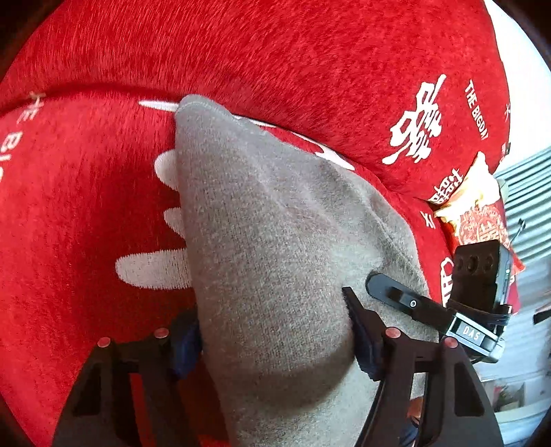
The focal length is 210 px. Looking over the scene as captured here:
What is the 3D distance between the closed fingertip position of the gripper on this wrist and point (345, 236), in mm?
56

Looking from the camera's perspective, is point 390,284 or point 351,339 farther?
point 390,284

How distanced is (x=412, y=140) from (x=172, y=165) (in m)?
0.361

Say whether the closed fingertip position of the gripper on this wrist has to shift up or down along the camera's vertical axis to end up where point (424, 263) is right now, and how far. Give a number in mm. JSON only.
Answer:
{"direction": "down", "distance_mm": 33}

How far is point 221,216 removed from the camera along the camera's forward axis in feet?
0.306

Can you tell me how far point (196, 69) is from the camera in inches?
5.41

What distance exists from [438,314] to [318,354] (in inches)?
4.04

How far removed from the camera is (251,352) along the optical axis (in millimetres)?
66

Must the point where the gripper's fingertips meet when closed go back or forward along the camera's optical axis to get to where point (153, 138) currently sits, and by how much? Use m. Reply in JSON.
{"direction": "forward", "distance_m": 0.022}

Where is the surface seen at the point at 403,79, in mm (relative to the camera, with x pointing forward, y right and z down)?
(182, 162, -200)

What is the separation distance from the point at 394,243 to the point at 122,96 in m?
0.296

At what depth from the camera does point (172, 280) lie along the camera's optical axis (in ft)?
0.392

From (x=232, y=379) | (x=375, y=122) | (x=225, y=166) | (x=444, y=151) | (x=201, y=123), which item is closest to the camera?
(x=232, y=379)

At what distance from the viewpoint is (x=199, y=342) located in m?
0.075

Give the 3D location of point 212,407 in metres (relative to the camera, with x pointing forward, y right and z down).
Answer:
(0.096, -0.041, 0.108)

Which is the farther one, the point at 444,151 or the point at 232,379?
the point at 444,151

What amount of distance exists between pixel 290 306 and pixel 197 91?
0.694 ft

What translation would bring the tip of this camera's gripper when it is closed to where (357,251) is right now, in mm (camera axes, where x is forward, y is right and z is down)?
(1, 52, -24)

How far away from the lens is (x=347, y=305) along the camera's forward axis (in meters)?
0.091

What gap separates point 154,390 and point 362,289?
124 millimetres

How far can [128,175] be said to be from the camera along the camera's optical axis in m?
0.129

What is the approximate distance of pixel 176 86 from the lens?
152 mm

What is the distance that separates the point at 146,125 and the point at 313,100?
176mm

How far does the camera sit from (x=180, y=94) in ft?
0.545

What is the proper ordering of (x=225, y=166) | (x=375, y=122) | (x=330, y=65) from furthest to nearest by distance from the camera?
(x=375, y=122)
(x=330, y=65)
(x=225, y=166)

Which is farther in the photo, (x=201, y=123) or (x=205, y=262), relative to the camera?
(x=201, y=123)

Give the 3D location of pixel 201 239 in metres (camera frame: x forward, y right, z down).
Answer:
(0.091, -0.034, 0.002)
